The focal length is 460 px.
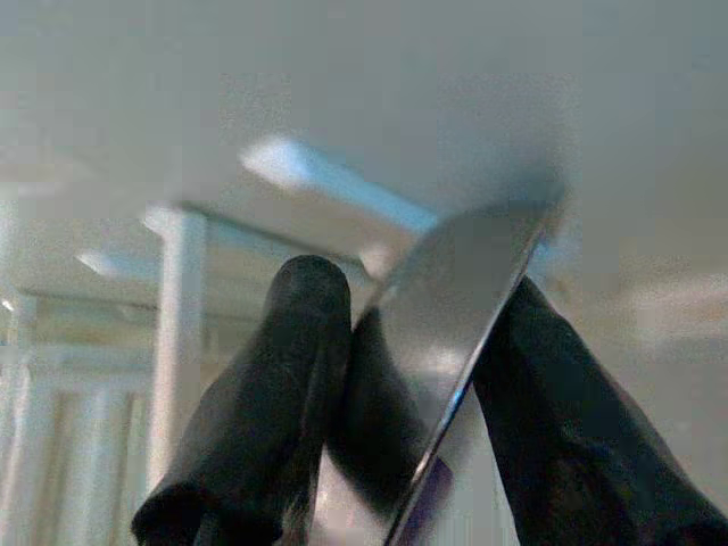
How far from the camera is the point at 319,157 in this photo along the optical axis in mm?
103

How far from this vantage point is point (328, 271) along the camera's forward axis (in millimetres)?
89

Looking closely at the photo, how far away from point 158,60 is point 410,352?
6.3cm

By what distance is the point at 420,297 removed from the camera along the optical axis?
0.084m

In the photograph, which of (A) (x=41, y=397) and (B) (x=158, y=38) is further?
(A) (x=41, y=397)

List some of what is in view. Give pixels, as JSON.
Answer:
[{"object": "shiny packet", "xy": [465, 296]}]

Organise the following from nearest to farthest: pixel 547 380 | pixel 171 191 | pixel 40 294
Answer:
pixel 547 380 < pixel 171 191 < pixel 40 294

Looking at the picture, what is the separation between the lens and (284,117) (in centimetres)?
9.0

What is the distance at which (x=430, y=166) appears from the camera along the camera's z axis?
0.105 metres

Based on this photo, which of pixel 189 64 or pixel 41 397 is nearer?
pixel 189 64

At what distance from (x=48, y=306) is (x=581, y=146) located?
0.269 metres

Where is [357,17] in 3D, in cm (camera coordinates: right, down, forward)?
(-0.1, -3.7, 6.6)

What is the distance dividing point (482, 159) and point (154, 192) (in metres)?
0.083

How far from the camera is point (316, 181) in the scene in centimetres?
11.3

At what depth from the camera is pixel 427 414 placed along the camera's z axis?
6.6cm

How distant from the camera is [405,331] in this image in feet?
0.255

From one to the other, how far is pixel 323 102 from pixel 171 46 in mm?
27

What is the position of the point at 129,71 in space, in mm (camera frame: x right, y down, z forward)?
(-39, -33, 76)
